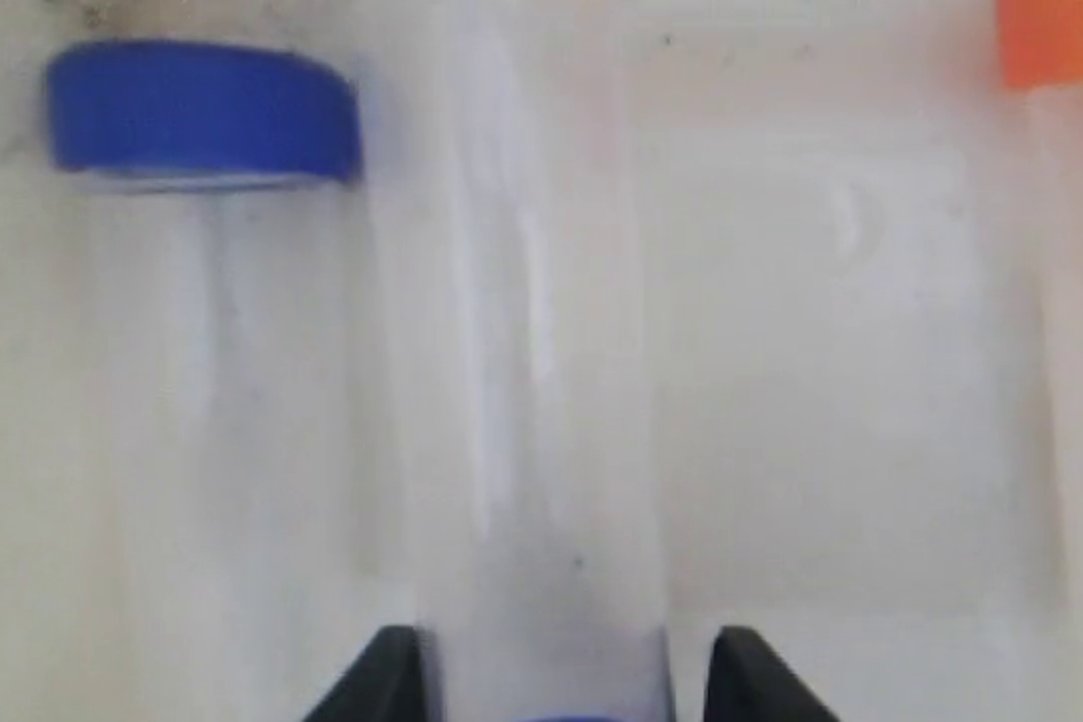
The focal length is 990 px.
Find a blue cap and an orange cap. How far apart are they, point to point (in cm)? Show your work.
Blue cap: pixel (161, 111), depth ≈ 10.5 cm
Orange cap: pixel (1057, 41), depth ≈ 10.9 cm
Difference in the image plane ≈ 9.6 cm
Depth difference = 10.9 − 10.5 = 0.4 cm
Total distance = √(difference in the image plane² + depth difference²) = √(9.6² + 0.4²) = 9.6 cm
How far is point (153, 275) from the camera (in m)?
0.131
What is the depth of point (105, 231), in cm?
12.8
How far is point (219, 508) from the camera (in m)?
0.140
